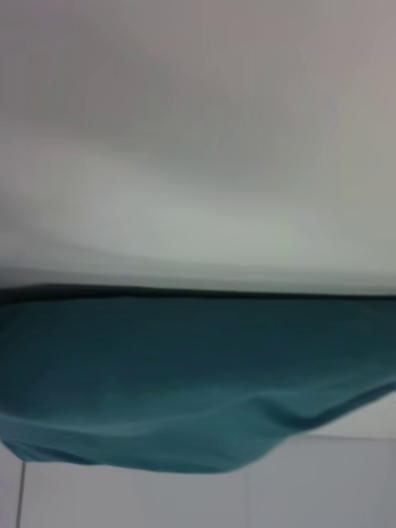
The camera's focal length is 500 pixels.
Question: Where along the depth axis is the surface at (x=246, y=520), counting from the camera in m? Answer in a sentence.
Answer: The distance between the lens and the surface at (x=246, y=520) is 0.851 meters.

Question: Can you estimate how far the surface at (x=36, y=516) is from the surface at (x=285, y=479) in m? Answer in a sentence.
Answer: The segment joining the surface at (x=285, y=479) and the surface at (x=36, y=516) has a length of 0.441 meters.

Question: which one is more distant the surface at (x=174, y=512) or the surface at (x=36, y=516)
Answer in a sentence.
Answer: Of the surface at (x=174, y=512) and the surface at (x=36, y=516), the one farther from the camera is the surface at (x=174, y=512).

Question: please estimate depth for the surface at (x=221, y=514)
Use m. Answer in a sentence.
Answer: The distance between the lens and the surface at (x=221, y=514) is 0.837 meters.

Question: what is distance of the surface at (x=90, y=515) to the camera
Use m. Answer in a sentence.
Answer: Seen from the camera, the surface at (x=90, y=515) lies at a depth of 0.733 meters.

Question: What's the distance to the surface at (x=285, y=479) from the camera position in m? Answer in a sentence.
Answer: The range from the camera to the surface at (x=285, y=479) is 0.910 meters.

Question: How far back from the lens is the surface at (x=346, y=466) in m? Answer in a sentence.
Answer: The depth of the surface at (x=346, y=466) is 0.970 meters.

